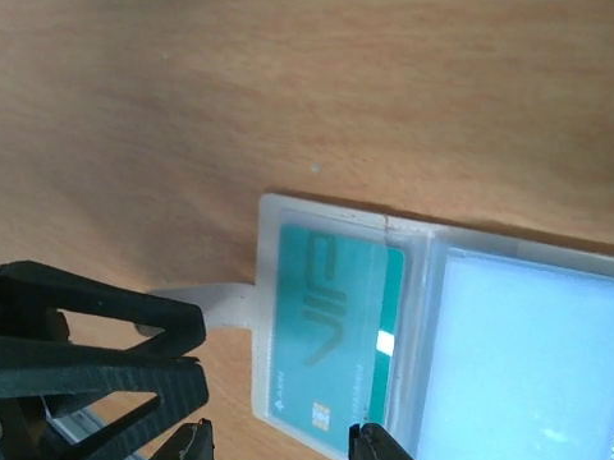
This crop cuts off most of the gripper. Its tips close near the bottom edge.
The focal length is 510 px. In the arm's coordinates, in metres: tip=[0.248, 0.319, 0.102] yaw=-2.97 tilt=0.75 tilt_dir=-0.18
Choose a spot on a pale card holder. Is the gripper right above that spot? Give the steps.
Pale card holder: at (521, 364)
Where the gripper would land: (459, 336)
Gap right in the picture ≈ 0.019 m
Gap up in the picture ≈ -0.004 m
Picture right, in the arm's axes = (cos(yaw), sin(yaw)) = (cos(-2.97), sin(-2.97)) = (-0.985, -0.171)
Picture up, in the arm's axes = (-sin(yaw), cos(yaw)) = (0.171, -0.985)
Move = gap right × picture right + gap up × picture up = 0.019 × (-0.985, -0.171) + (-0.004) × (0.171, -0.985) = (-0.019, 0.001) m
Goal = tip + move = (0.248, 0.319) + (-0.019, 0.001) = (0.229, 0.320) m
Distance to move = √((-0.019)² + 0.001²) = 0.019 m
Lined up (within 0.02 m)? 0.019 < 0.02, so yes
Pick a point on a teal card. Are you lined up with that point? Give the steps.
Teal card: at (339, 281)
Where the gripper would land: (459, 336)
Gap right in the picture ≈ -0.047 m
Gap up in the picture ≈ 0.010 m
Picture right, in the arm's axes = (cos(yaw), sin(yaw)) = (cos(-2.97), sin(-2.97)) = (-0.985, -0.171)
Picture up, in the arm's axes = (-sin(yaw), cos(yaw)) = (0.171, -0.985)
Move = gap right × picture right + gap up × picture up = -0.047 × (-0.985, -0.171) + 0.010 × (0.171, -0.985) = (0.048, -0.002) m
Goal = tip + move = (0.248, 0.319) + (0.048, -0.002) = (0.296, 0.317) m
Distance to move = √(0.048² + (-0.002)²) = 0.048 m
Lined up (within 0.02 m)? 0.048 ≥ 0.02, so no
